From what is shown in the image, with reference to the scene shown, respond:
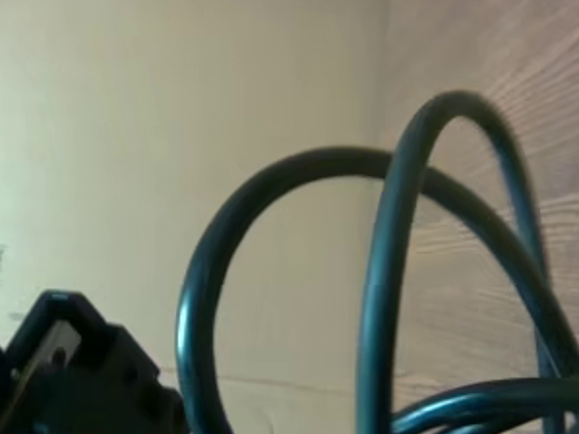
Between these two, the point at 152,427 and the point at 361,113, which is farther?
the point at 361,113

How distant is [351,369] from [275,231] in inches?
8.94

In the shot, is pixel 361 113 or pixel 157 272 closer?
pixel 157 272

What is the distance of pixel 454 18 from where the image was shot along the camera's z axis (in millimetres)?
741

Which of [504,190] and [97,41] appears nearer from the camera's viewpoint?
[504,190]

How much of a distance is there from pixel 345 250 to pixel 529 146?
0.430 meters

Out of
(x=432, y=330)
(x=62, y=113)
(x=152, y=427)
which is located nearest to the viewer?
(x=152, y=427)

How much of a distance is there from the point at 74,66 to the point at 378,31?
45.4 cm

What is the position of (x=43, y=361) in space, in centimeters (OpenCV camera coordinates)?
(-6.9, 4.1, 16.7)

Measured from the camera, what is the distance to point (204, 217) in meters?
0.915

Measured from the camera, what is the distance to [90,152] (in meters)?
0.900

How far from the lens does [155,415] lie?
194 mm

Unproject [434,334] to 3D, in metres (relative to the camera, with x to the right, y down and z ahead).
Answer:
(0.145, 0.122, 0.681)

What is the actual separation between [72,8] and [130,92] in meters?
0.156

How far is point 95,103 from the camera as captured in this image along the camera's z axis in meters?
0.908

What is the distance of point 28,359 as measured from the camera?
0.546 feet

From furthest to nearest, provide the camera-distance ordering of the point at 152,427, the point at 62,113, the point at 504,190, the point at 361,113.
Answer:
the point at 361,113, the point at 62,113, the point at 504,190, the point at 152,427

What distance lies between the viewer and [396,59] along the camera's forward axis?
934 millimetres

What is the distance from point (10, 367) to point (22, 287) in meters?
0.767

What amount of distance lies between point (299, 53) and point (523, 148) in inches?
18.86

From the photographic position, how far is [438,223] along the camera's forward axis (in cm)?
71.4

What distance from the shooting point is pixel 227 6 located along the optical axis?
3.122ft

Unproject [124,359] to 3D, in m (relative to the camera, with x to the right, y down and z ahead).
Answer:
(-0.053, 0.046, 0.196)
